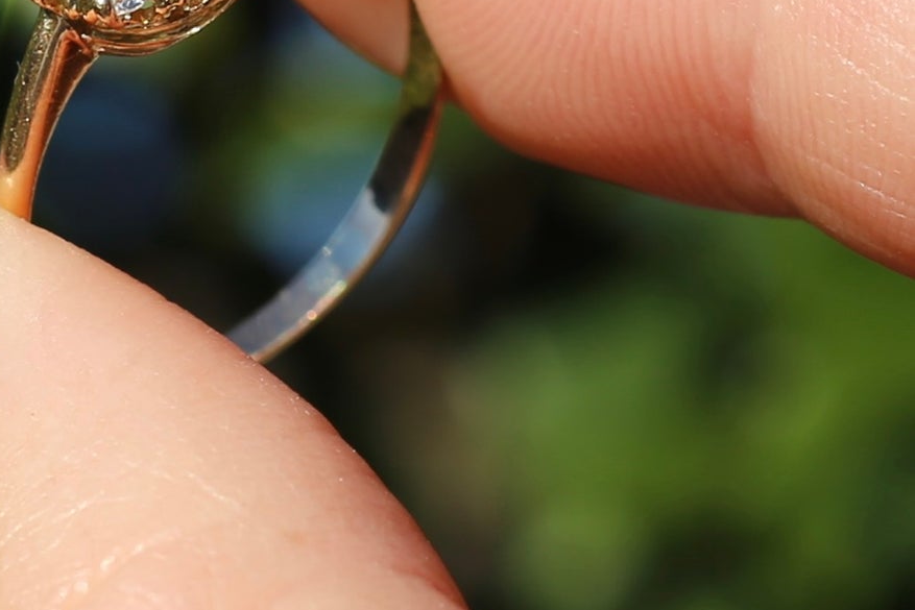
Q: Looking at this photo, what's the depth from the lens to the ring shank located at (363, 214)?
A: Around 0.110 meters
